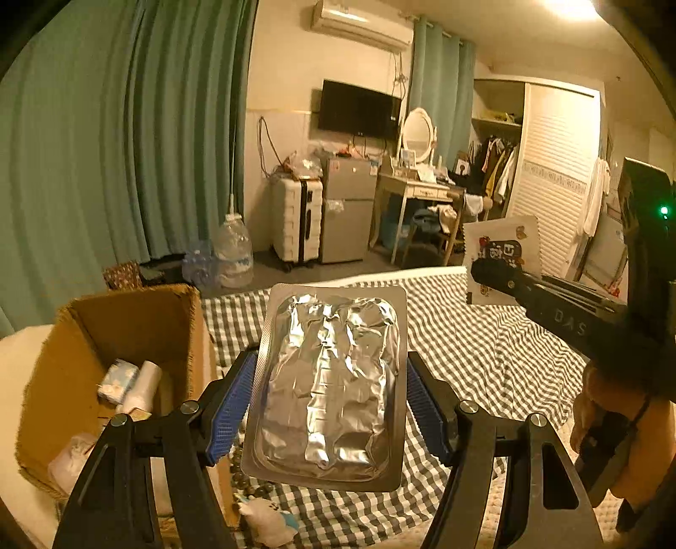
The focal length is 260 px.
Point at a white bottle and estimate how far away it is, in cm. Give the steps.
Position in the image: (233, 250)
Edges: (214, 253), (252, 247)
Size in pixels = √((252 - 214)² + (253 - 247)²) = 38 px
Actual size ≈ 23.4 cm
Distance = focal length · actual size / size in pixels = 260 · 23.4 / 38 = 160.1 cm
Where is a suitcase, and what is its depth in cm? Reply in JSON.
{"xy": [296, 201], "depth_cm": 157.5}
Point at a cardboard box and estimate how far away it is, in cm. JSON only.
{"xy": [158, 324], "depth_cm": 29.3}
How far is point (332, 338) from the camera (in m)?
0.115
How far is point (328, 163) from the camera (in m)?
1.556
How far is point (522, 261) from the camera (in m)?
0.150
